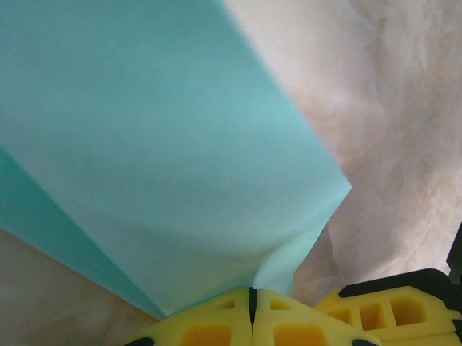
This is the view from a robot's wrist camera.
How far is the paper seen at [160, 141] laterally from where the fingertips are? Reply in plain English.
Lining my fingers up with the paper seen at [160, 141] takes a sideways move of 2.0 centimetres to the left.

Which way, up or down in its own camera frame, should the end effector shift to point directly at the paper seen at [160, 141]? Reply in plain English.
In my own camera frame, to point at the paper seen at [160, 141] I have to go up.

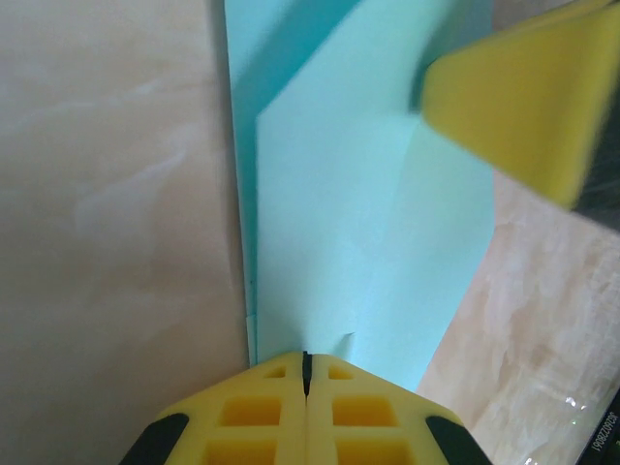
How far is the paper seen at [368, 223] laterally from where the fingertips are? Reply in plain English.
Lining my fingers up with the paper seen at [368, 223] takes a sideways move of 1.6 centimetres to the right.

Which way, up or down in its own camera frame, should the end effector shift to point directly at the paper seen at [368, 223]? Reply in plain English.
In my own camera frame, to point at the paper seen at [368, 223] I have to go up.

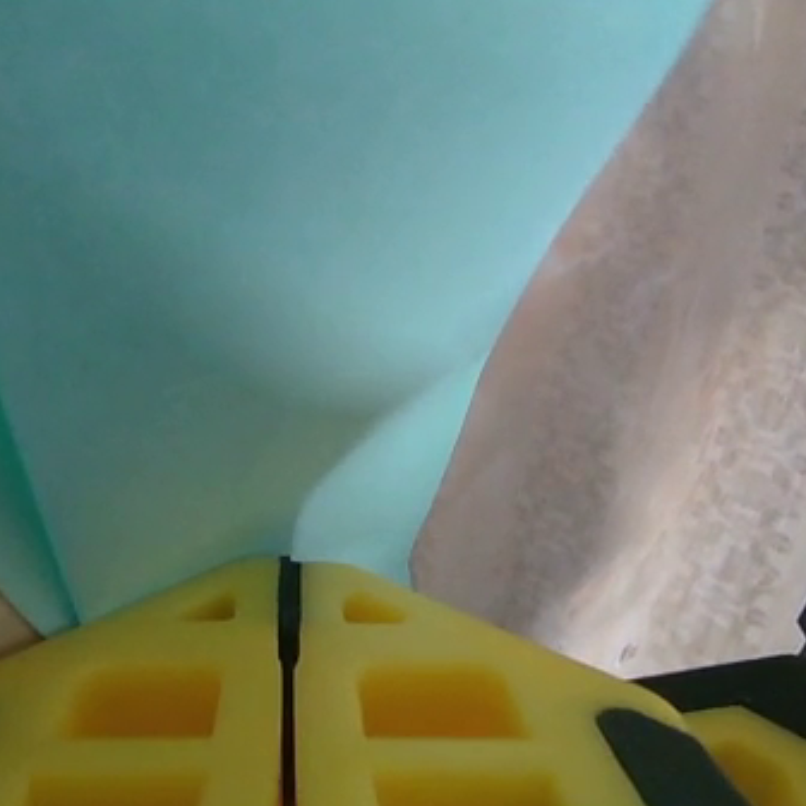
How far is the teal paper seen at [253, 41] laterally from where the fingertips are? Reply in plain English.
Lining my fingers up with the teal paper seen at [253, 41] takes a sideways move of 0.3 centimetres to the left.

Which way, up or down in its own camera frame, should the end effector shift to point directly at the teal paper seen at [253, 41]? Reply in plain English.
In my own camera frame, to point at the teal paper seen at [253, 41] I have to go up.

